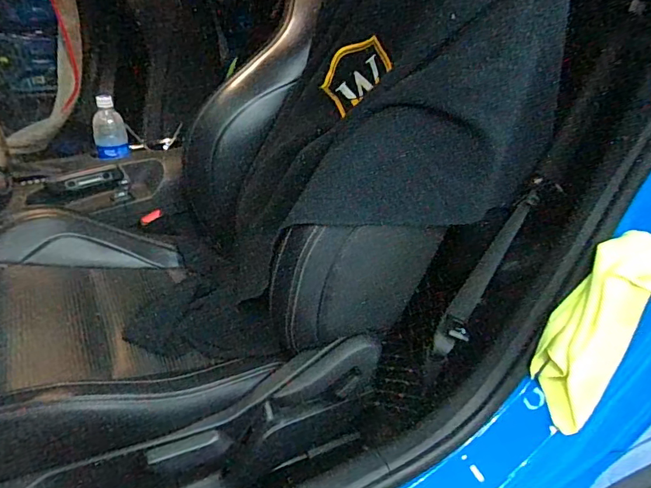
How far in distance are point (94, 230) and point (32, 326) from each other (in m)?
0.233

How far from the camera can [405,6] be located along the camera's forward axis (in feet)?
2.088

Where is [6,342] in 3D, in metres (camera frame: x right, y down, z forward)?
(-0.443, 0.137, 0.665)

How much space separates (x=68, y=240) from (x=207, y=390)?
416 mm

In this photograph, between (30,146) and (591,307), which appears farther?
(30,146)

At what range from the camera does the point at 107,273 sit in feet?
2.845

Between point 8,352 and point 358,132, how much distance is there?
23.46 inches

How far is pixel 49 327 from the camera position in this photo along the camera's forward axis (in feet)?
2.354

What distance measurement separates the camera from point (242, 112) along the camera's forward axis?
87.9cm

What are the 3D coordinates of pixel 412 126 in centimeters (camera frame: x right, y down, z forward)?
(13.0, -17.5, 68.2)

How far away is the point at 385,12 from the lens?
667 mm

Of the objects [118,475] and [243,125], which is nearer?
[118,475]

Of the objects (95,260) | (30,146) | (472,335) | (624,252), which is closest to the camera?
(624,252)

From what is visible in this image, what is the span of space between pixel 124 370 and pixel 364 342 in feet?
1.149

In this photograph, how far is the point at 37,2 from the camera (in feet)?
4.482

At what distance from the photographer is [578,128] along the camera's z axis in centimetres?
61.6

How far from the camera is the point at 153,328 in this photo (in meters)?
0.725

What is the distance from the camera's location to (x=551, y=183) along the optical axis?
661 millimetres

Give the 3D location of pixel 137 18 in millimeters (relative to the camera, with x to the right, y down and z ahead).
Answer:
(-416, -500, 1035)

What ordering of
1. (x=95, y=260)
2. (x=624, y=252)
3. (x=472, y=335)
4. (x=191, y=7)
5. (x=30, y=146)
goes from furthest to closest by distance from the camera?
1. (x=30, y=146)
2. (x=191, y=7)
3. (x=95, y=260)
4. (x=472, y=335)
5. (x=624, y=252)

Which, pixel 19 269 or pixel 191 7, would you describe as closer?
pixel 19 269

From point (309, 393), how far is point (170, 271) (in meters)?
0.390

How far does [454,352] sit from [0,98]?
1454 millimetres
